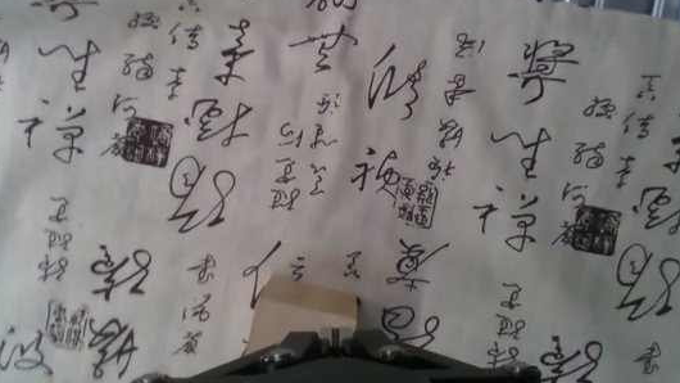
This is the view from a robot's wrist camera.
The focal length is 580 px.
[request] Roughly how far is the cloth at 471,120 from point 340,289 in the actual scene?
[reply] 0.143 metres
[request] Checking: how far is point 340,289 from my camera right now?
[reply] 0.390 metres
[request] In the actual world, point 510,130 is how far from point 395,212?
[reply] 0.093 metres
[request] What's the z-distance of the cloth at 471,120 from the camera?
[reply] 0.381 metres
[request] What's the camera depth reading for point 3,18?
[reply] 0.367 metres
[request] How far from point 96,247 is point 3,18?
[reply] 0.156 metres
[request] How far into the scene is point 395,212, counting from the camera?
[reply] 0.386 metres
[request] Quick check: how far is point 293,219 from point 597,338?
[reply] 0.218 metres
